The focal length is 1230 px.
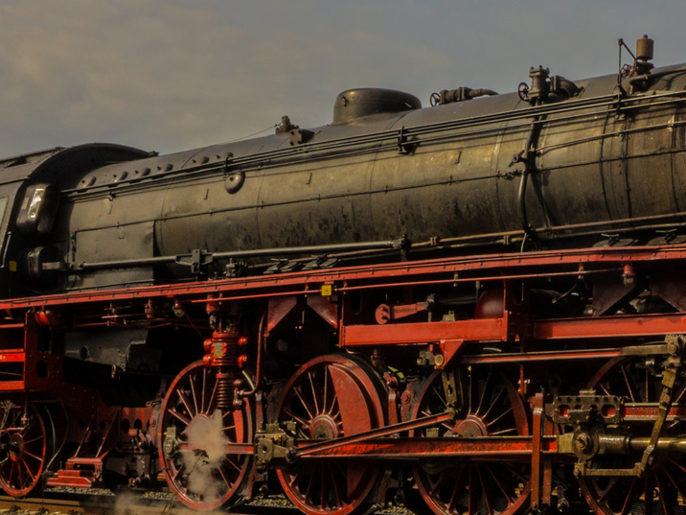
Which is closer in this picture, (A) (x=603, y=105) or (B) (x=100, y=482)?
(A) (x=603, y=105)

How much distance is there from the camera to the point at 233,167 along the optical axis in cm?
1192

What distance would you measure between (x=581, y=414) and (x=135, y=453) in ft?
18.7

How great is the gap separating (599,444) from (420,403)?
1948 mm

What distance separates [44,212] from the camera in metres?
13.6

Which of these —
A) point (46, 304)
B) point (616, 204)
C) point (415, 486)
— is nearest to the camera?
point (616, 204)

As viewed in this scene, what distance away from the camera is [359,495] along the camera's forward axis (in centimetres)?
1010

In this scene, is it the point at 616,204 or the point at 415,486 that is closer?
the point at 616,204

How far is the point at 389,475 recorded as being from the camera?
9982 millimetres

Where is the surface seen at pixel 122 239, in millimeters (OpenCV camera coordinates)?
(-2143, -191, 12863)

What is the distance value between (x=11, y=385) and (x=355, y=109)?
4.28m

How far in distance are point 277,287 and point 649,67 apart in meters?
3.58

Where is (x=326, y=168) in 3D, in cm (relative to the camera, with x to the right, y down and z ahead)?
(-13, -78, 1089)

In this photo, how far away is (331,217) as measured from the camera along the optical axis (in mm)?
10687

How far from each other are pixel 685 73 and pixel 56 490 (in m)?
9.94

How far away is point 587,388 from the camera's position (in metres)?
8.52

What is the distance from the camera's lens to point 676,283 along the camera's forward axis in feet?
26.4

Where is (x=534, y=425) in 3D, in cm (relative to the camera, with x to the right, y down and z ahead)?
(130, 115, 832)

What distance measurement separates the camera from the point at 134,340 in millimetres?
11993

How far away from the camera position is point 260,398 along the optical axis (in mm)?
10865

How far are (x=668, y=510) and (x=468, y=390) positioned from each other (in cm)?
180

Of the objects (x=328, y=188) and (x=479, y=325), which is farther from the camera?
(x=328, y=188)

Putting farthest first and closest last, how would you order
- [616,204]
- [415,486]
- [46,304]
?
[46,304] > [415,486] > [616,204]
